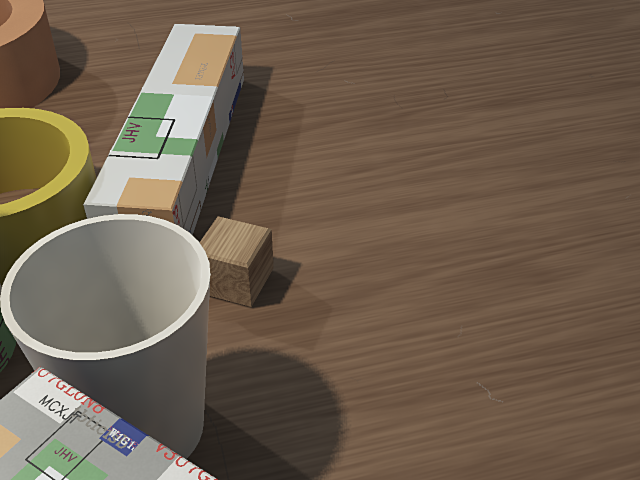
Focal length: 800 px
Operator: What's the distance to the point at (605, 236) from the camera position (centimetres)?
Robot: Approximately 42.4 cm.
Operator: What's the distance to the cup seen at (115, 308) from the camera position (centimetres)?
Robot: Approximately 32.3 cm.
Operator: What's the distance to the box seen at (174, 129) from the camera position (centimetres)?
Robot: Approximately 42.8 cm.
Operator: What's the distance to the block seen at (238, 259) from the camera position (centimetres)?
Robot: Approximately 36.9 cm.
